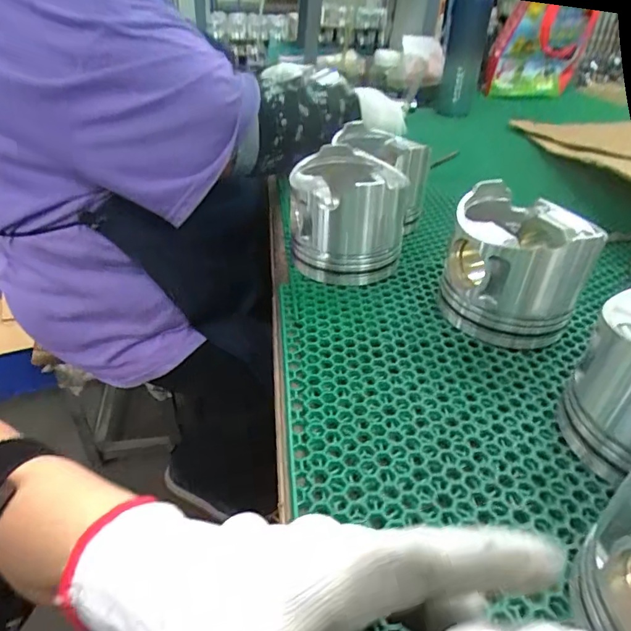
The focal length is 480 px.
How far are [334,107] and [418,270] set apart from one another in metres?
0.301

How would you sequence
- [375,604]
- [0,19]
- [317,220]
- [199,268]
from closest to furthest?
[375,604] → [317,220] → [0,19] → [199,268]

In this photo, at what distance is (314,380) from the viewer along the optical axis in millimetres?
358

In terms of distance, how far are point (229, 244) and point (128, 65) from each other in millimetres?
245

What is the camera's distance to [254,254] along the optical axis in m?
0.681

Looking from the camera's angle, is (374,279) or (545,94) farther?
(545,94)

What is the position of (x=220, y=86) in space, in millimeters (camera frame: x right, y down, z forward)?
(-104, -250, 520)

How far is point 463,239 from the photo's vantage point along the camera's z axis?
1.269 ft

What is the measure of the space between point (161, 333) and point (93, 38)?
38.3 centimetres

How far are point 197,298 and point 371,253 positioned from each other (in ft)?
1.132

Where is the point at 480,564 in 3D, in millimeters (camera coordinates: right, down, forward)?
(52, 79, 152)

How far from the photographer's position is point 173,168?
55.0 cm

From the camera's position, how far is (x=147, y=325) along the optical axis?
70.0 centimetres

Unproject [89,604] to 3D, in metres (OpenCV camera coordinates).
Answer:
(-0.084, 0.107, 0.177)

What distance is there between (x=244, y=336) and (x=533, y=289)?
469 millimetres

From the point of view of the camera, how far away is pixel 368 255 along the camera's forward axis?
0.451 m

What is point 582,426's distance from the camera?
1.050 ft

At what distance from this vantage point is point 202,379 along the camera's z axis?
0.795 metres

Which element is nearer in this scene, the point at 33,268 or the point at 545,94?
the point at 33,268

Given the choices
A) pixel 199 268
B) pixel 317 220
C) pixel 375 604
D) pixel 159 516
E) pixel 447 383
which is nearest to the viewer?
pixel 375 604

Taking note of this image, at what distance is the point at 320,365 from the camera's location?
0.371 metres

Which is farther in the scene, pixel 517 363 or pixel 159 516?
pixel 517 363

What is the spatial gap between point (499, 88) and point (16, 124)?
1.097 metres
